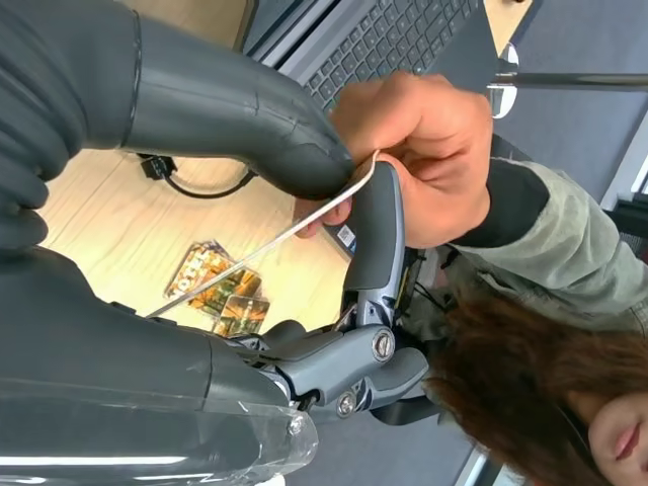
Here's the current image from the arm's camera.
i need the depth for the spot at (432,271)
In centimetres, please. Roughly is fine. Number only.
74
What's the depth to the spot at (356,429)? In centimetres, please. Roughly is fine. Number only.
195
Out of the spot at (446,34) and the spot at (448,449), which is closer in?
spot at (446,34)
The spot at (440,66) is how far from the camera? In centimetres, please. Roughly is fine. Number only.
55
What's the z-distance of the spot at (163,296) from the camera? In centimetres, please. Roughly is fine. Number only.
40
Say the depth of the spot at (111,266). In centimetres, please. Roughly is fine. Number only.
36
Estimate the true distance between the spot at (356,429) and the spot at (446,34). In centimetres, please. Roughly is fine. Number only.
180
